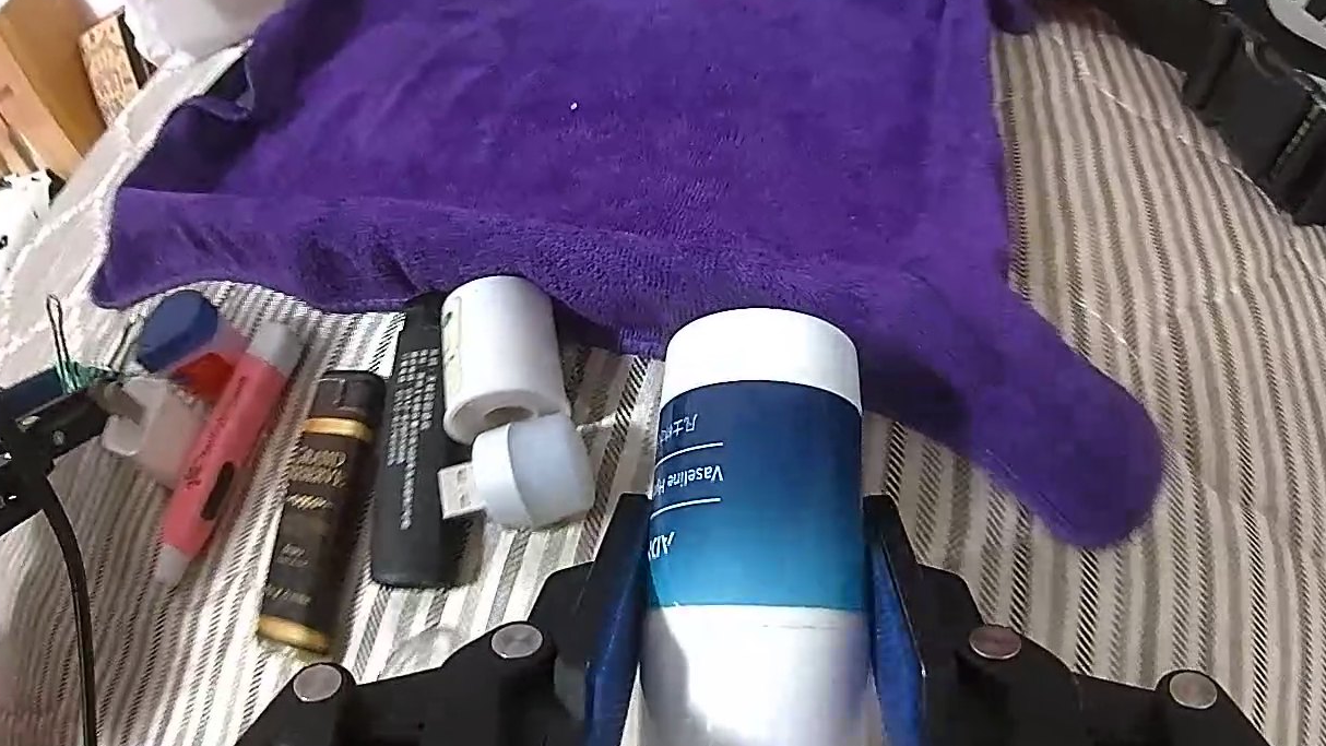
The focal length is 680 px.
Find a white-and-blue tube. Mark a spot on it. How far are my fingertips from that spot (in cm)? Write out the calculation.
Where the fingertips would meet: at (760, 529), depth ≈ 12.9 cm
White-and-blue tube: at (759, 475), depth ≈ 9.7 cm
Ahead = object depth - fingertip depth = 9.7 - 12.9 = -3.2 cm
Right of the fingertips ≈ 0.0 cm
Down from the fingertips ≈ -1.7 cm
Distance = sqrt(ahead^2 + right^2 + down^2) = sqrt((-3.2)^2 + 0.0^2 + (-1.7)^2) = 3.6 cm
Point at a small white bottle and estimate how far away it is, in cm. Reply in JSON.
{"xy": [502, 366], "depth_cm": 13.7}
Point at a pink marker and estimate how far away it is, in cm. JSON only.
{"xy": [224, 453], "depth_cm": 14.8}
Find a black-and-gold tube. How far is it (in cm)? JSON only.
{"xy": [322, 497], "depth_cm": 14.0}
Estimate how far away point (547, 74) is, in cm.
23.5
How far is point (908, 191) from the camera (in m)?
0.187
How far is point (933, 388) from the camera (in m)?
0.137
